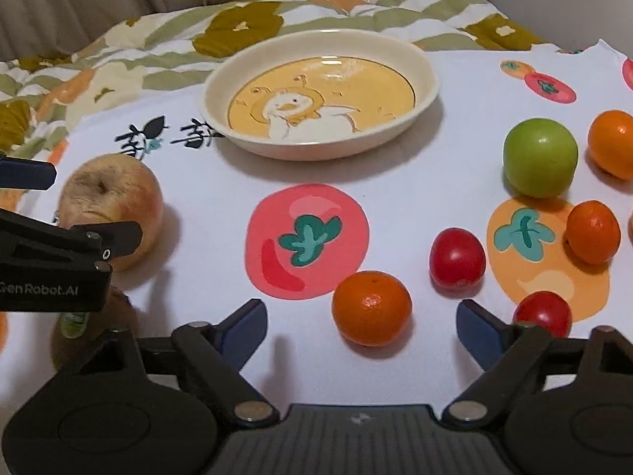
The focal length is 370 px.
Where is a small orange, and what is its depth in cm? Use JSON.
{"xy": [371, 308], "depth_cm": 15.4}
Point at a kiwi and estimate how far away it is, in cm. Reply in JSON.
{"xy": [77, 334], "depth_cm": 13.3}
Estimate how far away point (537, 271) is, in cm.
19.3
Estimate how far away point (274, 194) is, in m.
0.237
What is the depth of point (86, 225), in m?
0.131
